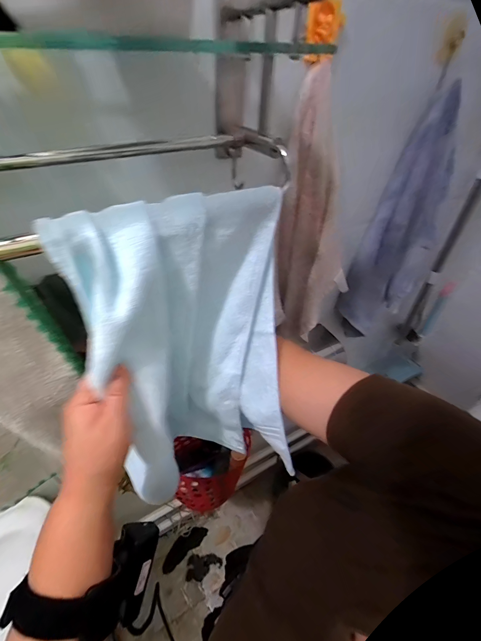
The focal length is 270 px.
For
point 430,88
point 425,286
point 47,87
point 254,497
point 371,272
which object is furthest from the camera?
point 254,497

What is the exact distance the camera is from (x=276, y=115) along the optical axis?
0.36m

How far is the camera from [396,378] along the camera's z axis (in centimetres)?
115.6

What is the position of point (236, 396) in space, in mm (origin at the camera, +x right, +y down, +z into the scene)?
(-5, 96, 342)

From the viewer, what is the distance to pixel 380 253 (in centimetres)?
57.0

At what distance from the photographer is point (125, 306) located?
214mm

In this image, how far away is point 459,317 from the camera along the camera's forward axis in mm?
964

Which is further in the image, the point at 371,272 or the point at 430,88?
the point at 371,272

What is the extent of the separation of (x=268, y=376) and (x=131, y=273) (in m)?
0.19

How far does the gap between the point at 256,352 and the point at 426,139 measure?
1.537 feet

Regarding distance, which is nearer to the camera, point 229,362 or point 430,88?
point 229,362

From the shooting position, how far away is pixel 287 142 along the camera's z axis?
36.0cm

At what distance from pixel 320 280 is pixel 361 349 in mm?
760

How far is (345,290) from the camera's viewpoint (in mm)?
525

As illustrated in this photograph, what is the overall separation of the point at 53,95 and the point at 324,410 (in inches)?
15.77

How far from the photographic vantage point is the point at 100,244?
20.1 cm

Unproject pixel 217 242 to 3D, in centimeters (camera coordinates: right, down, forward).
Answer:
(-2.2, -7.4, 25.7)

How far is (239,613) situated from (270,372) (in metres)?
0.22

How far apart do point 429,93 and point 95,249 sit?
1.926ft

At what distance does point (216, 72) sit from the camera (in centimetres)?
29.3

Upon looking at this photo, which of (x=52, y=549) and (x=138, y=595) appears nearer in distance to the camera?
(x=52, y=549)

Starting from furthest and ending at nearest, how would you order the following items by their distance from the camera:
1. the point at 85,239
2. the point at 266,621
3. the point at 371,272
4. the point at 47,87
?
the point at 371,272, the point at 47,87, the point at 266,621, the point at 85,239

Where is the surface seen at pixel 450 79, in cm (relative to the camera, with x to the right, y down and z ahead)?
(31.9, -36.6, 41.3)
